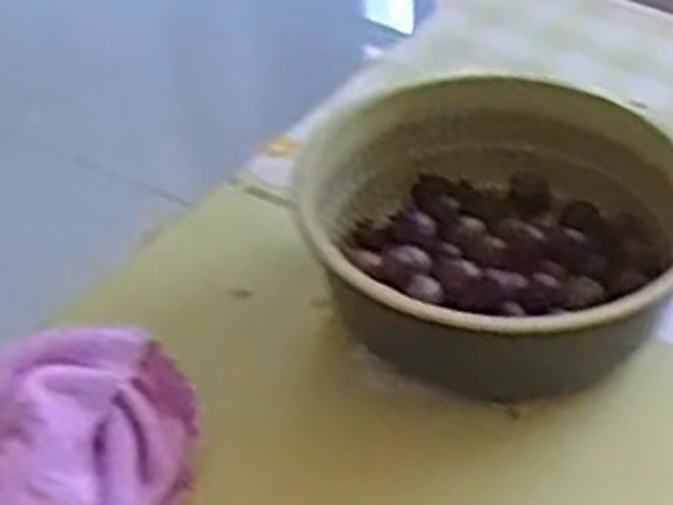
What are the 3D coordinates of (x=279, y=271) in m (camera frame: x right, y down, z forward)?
(-0.032, 0.012, 0.775)

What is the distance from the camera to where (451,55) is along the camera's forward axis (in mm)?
1007

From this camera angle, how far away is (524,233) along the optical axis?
2.433 feet

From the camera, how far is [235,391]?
26.74 inches

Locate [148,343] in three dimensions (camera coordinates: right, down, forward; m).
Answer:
(-0.095, 0.048, 0.693)

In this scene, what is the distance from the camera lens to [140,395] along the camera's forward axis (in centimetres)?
65.7

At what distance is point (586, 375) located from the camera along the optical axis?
2.282 feet

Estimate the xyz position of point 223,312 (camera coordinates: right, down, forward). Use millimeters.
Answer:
(-62, 35, 749)

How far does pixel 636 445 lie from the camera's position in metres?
0.660

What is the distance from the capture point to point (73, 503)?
597 millimetres

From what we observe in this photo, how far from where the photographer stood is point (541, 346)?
0.692m

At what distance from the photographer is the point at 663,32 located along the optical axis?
973 millimetres
